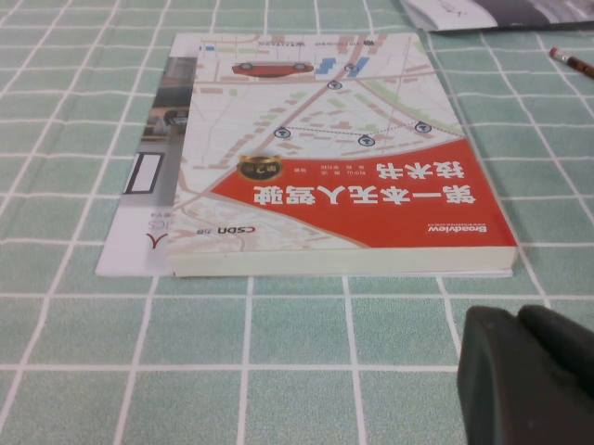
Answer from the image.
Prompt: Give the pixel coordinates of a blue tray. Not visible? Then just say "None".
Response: None

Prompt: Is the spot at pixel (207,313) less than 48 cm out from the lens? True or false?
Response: true

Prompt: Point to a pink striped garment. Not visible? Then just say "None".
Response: None

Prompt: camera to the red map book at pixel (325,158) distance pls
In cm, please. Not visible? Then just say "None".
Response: 34.8

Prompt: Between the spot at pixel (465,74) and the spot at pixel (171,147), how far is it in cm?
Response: 23.9

